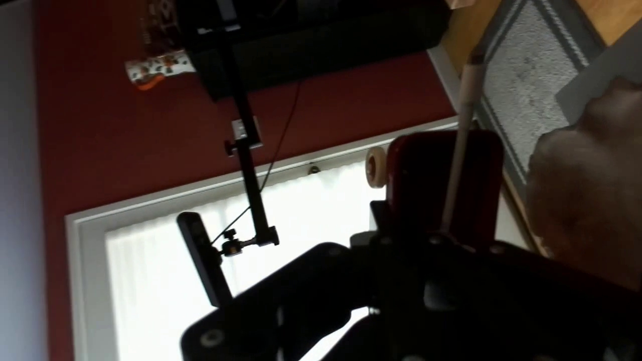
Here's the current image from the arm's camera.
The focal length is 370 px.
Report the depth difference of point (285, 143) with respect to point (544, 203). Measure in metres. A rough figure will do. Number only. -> 1.7
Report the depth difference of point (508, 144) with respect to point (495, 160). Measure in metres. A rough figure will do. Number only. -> 1.7
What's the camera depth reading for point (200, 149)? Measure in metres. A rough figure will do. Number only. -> 1.9
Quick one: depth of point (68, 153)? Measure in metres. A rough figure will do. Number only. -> 1.9
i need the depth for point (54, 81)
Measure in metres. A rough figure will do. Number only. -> 2.0
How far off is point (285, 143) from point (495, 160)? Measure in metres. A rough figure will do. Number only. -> 1.9
